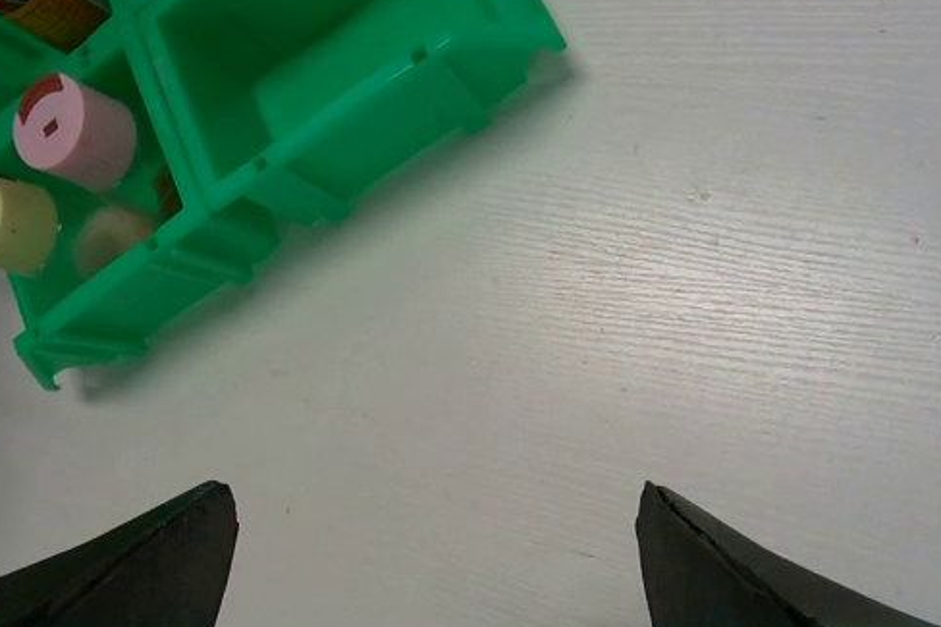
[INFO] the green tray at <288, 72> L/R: Left.
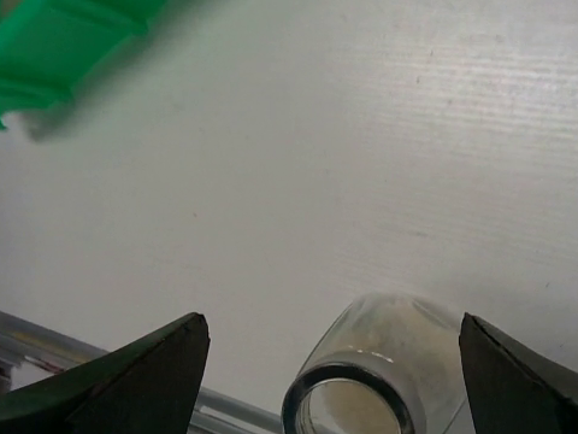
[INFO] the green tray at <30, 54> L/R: Left.
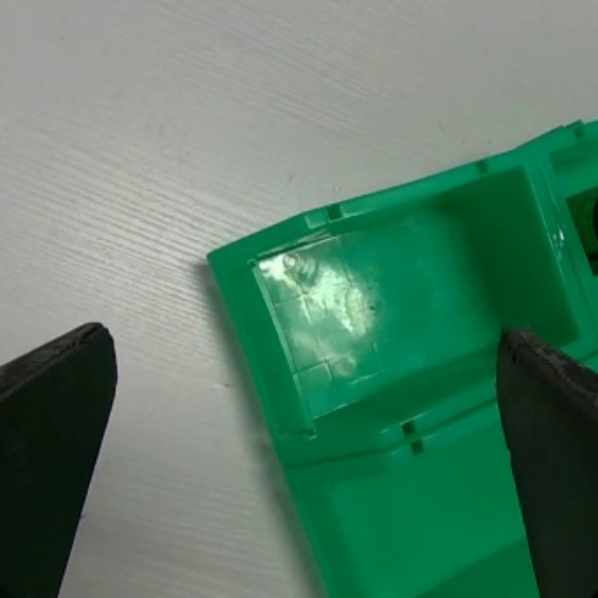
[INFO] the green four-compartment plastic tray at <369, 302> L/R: Right.
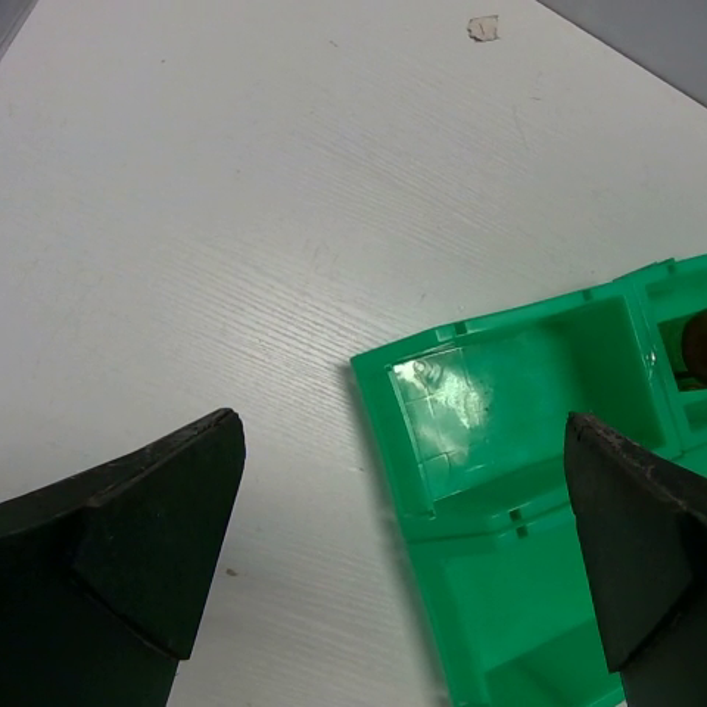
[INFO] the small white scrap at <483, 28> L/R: Right.
